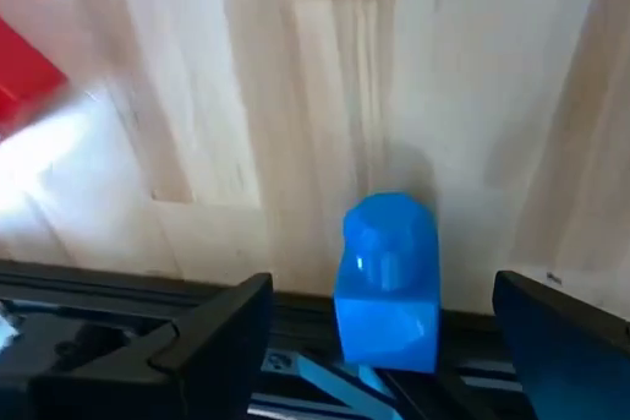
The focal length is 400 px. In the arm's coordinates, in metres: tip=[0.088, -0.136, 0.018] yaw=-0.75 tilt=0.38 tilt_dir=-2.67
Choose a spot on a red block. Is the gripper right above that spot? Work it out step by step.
Red block: pixel (7, 78)
Going straight down, the gripper lands at: (387, 270)
Error right in the picture ≈ -0.110 m
Error up in the picture ≈ 0.044 m
Picture right, in the arm's axes = (cos(yaw), sin(yaw)) = (cos(-0.75), sin(-0.75)) = (0.732, -0.682)
Picture up, in the arm's axes = (-sin(yaw), cos(yaw)) = (0.682, 0.732)
Move = error right · picture right + error up · picture up = -0.110 · (0.732, -0.682) + 0.044 · (0.682, 0.732) = (-0.051, 0.107) m
Target = tip + move = (0.088, -0.136) + (-0.051, 0.107) = (0.037, -0.029) m
Length of the move = √((-0.051)² + 0.107²) = 0.119 m
Lined up (within 0.02 m)? 0.119 ≥ 0.02, so no
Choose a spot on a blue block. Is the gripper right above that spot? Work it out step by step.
Blue block: pixel (388, 299)
Going straight down, the gripper lands at: (387, 270)
Error right in the picture ≈ 0.000 m
Error up in the picture ≈ -0.008 m
Picture right, in the arm's axes = (cos(yaw), sin(yaw)) = (cos(-0.75), sin(-0.75)) = (0.732, -0.682)
Picture up, in the arm's axes = (-sin(yaw), cos(yaw)) = (0.682, 0.732)
Move = error right · picture right + error up · picture up = 0.000 · (0.732, -0.682) + (-0.008) · (0.682, 0.732) = (-0.005, -0.006) m
Target = tip + move = (0.088, -0.136) + (-0.005, -0.006) = (0.083, -0.142) m
Length of the move = √((-0.005)² + (-0.006)²) = 0.008 m
Lined up (within 0.02 m)? 0.008 < 0.02, so yes
